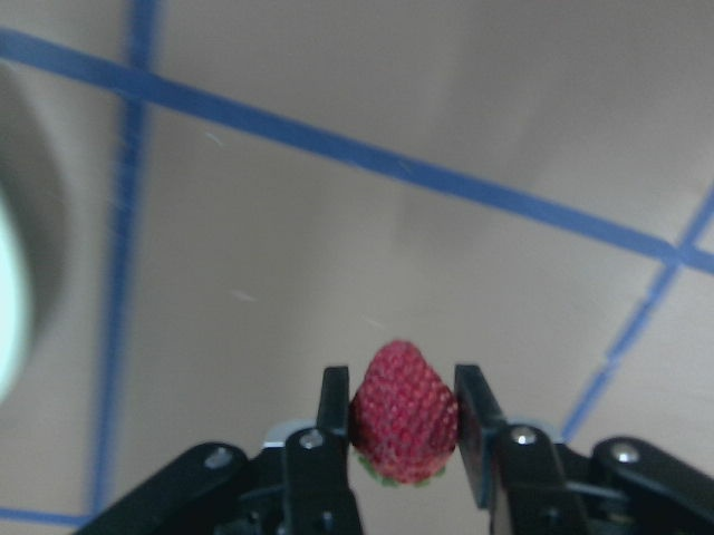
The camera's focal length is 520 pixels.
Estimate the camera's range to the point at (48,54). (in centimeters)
The point at (48,54) sits about 16.4 centimeters away.
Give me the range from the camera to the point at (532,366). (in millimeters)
Estimated at 256 millimeters.
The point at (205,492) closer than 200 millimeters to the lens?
Yes.
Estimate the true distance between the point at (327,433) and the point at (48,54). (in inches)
Just about 5.8 inches.
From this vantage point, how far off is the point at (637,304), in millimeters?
Maybe 246 millimeters.
